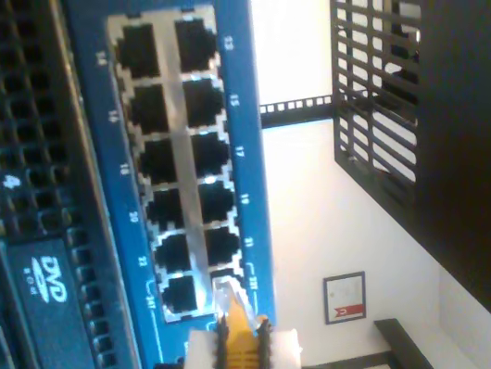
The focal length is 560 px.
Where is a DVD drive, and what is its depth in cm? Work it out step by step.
Position in the image: (39, 307)
Edge pixels: (35, 352), (87, 337)
Size in pixels = √((87 − 35)² + (352 − 337)²) = 54 px
True size ≈ 1.4 cm
Distance = focal length × true size ÷ size in pixels = 560 × 1.4 ÷ 54 = 14.5 cm
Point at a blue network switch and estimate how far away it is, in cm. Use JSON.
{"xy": [244, 139], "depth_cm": 15.2}
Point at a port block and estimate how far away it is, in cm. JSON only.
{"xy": [172, 218], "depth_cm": 15.8}
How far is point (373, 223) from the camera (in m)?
4.876
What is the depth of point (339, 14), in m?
0.553
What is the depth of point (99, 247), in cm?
14.5
